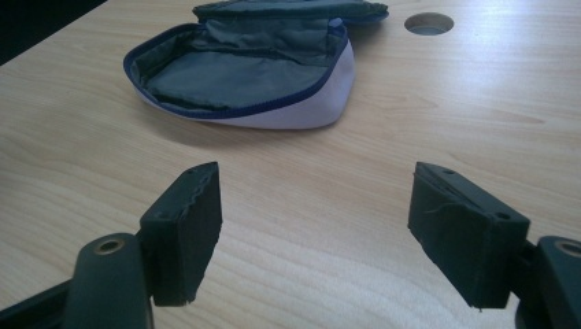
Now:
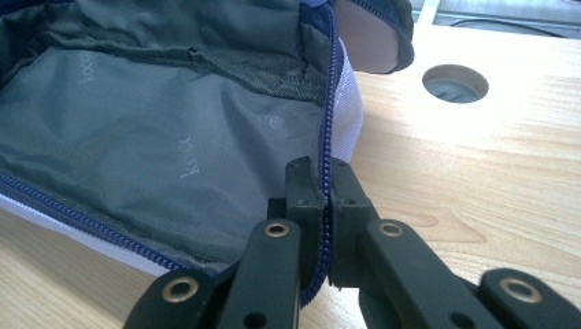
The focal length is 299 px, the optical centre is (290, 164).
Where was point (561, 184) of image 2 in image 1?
[495, 75]
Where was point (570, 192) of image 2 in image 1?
[500, 78]
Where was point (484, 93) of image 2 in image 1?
[449, 29]
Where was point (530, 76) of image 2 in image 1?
[487, 16]
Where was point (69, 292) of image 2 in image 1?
[162, 148]
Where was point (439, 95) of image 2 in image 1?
[417, 33]
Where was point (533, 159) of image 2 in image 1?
[478, 63]
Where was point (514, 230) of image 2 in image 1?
[458, 100]
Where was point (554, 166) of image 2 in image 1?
[492, 66]
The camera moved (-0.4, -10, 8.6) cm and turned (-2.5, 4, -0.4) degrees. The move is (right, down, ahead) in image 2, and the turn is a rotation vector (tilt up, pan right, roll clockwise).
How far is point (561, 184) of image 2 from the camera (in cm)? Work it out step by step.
Same point in image 1: (495, 75)
Lens distortion: small
Without the rotation = (495, 75) rotated by (2.5, -4, 0.4) degrees = (469, 66)
Shift in y = 66 - 184 = -118 px
Pixels from centre = 66 - 164 = -98 px
Depth = (focal length * move down - pixels from centre * move ahead) / shift = (299 * (-10) - (-98) * 8.6) / (-118) = (-2990 - (-842.8)) / (-118) = -2147.2 / (-118) = 18.2 cm
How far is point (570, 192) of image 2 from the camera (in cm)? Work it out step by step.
Same point in image 1: (500, 78)
Lens distortion: small
Without the rotation = (500, 78) rotated by (2.5, -4, 0.4) degrees = (473, 69)
Shift in y = 69 - 192 = -123 px
Pixels from centre = 69 - 164 = -95 px
Depth = (focal length * move down - pixels from centre * move ahead) / shift = (299 * (-10) - (-95) * 8.6) / (-123) = (-2990 - (-817)) / (-123) = -2173 / (-123) = 17.7 cm
